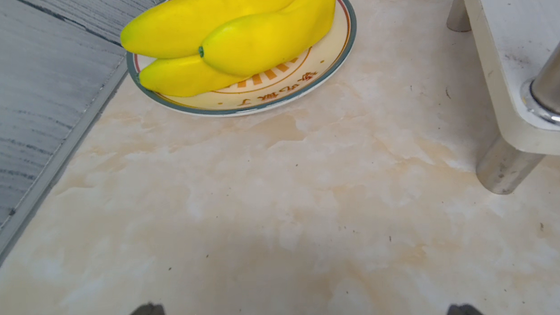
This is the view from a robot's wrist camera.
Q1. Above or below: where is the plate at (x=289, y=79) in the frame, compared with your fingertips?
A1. Above

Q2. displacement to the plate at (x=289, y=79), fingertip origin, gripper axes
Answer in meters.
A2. Left: 0.004 m; up: 0.021 m; forward: 0.174 m

